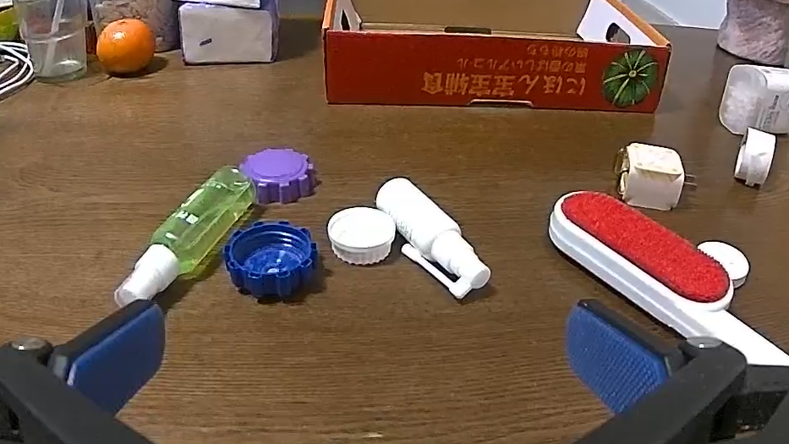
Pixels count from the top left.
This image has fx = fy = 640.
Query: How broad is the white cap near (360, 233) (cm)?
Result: 4.1 centimetres.
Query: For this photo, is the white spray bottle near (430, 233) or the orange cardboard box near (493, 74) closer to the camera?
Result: The white spray bottle.
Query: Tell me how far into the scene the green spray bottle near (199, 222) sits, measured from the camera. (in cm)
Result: 37.4 centimetres.
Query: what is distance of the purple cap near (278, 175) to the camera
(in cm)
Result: 43.9 centimetres.
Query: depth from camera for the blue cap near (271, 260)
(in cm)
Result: 37.6 centimetres.
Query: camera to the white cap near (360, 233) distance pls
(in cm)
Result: 38.6 centimetres.
